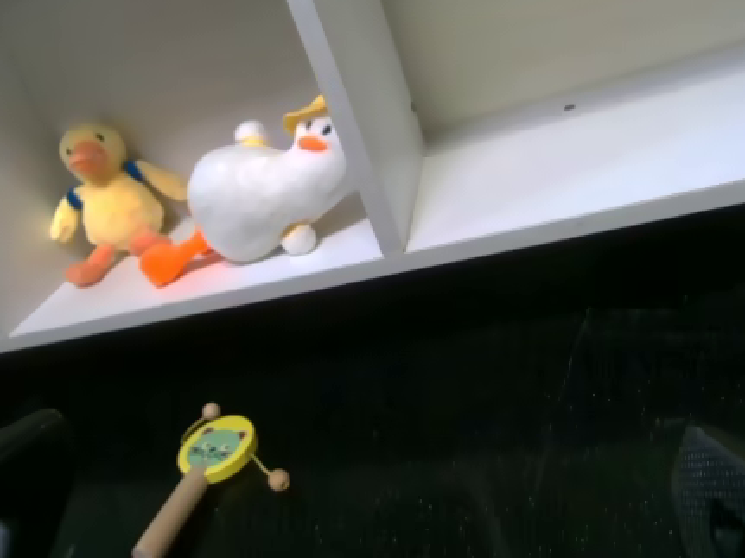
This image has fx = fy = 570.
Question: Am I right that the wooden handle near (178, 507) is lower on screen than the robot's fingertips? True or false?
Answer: true

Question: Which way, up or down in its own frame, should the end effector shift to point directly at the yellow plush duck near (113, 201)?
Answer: down

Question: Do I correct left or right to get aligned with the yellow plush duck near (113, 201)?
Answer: left

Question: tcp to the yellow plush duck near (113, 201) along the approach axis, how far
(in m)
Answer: 0.35 metres

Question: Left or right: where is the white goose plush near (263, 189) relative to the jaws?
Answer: left

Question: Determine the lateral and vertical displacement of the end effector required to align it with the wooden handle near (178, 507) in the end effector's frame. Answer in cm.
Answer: 10 centimetres to the left / 20 centimetres down

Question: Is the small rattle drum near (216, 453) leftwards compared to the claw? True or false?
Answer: true

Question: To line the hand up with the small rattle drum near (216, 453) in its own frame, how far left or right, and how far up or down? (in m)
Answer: 0.08 metres to the left / 0.20 metres down

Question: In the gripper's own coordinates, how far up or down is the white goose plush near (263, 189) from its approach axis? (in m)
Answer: 0.06 metres down

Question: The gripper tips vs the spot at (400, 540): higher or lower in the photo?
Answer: higher

